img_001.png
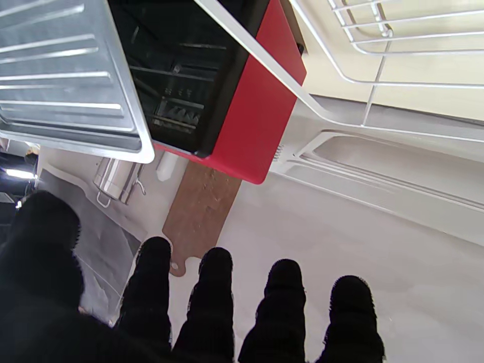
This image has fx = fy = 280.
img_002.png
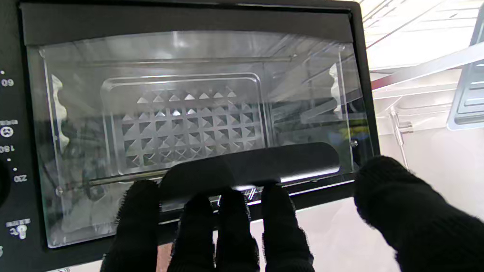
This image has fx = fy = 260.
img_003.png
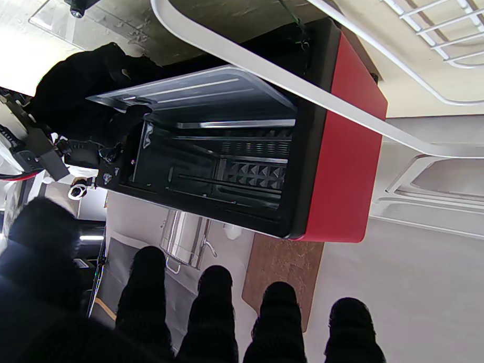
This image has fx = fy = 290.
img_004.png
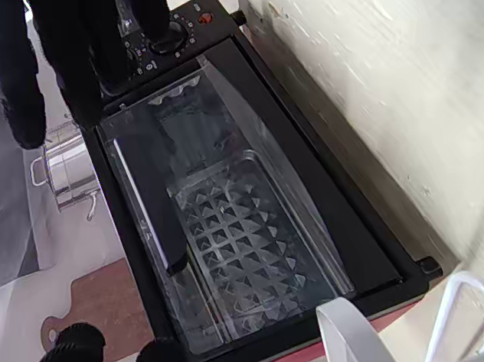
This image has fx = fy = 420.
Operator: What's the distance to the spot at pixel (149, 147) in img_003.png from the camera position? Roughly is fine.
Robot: ~39 cm
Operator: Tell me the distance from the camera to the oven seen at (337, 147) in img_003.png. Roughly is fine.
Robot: ~25 cm
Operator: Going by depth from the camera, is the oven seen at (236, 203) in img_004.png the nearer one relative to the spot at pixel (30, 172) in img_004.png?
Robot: yep
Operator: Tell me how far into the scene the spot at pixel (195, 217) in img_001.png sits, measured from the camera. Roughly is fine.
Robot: ~59 cm
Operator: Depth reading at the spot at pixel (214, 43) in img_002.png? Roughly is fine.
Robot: ~20 cm
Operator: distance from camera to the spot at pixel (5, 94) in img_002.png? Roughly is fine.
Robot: ~16 cm
